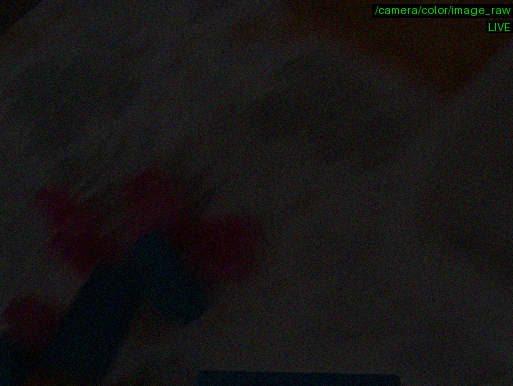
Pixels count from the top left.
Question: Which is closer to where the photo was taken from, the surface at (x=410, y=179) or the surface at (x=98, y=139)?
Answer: The surface at (x=410, y=179).

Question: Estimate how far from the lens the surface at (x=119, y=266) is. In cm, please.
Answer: 32.0 centimetres.

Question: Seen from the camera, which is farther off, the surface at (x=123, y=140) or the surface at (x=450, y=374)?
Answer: The surface at (x=123, y=140).

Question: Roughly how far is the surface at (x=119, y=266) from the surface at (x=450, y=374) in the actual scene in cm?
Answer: 19.3 centimetres.

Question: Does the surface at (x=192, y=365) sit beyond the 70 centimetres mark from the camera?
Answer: No.

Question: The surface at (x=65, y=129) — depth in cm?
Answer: 45.4 centimetres.

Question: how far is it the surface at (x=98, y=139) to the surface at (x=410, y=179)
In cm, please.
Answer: 27.7 centimetres.

